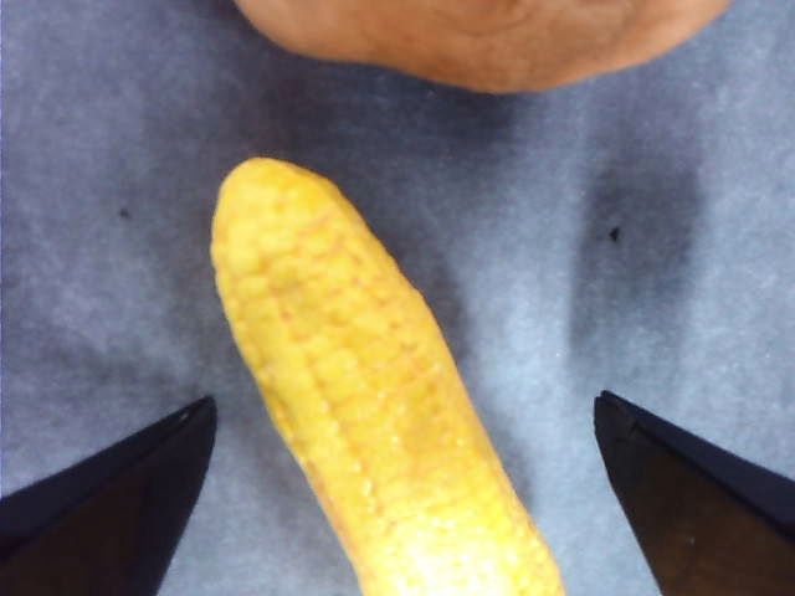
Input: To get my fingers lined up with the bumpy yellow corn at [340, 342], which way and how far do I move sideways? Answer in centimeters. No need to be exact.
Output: 1 centimeter left
